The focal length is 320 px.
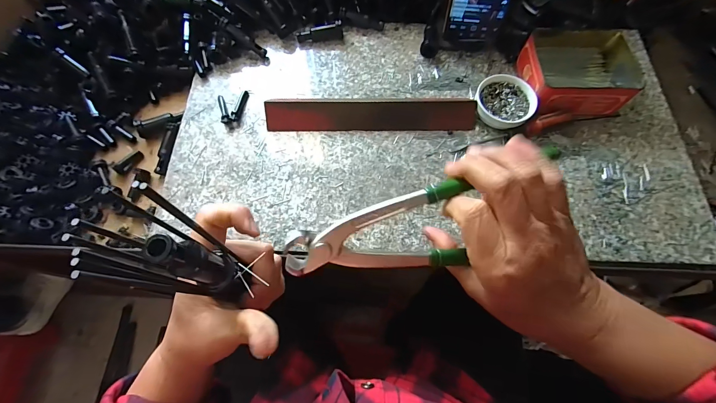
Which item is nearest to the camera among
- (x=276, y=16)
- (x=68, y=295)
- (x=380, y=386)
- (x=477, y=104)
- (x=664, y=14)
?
(x=380, y=386)

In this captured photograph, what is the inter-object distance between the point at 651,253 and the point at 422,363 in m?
0.31

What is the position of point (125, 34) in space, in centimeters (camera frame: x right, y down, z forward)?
(-31.6, -22.7, 42.9)

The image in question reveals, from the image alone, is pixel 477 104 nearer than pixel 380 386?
No

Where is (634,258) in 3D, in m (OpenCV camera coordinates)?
(0.302, 0.062, 0.346)

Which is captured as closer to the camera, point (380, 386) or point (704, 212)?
point (380, 386)

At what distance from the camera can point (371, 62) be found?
0.45 metres

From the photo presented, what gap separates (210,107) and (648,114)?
583 millimetres

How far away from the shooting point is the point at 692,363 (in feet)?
0.64

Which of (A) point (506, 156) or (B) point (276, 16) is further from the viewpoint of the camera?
(B) point (276, 16)

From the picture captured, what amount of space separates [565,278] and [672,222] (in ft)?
0.96

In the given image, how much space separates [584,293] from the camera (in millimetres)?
200

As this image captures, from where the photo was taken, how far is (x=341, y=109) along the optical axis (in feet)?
1.30

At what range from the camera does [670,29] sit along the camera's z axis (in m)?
0.51

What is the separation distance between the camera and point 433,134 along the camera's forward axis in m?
0.41

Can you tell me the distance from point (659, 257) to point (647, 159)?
126mm

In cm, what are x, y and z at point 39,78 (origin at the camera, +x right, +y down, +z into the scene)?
(-42.2, -16.3, 41.9)

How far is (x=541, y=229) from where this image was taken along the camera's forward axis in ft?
0.61

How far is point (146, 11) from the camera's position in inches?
16.70

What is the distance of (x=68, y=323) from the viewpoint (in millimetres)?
1060

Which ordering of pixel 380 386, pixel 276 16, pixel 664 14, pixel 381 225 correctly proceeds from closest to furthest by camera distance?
1. pixel 380 386
2. pixel 381 225
3. pixel 276 16
4. pixel 664 14

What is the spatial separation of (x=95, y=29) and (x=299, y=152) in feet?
1.05

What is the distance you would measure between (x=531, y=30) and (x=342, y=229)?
396 mm
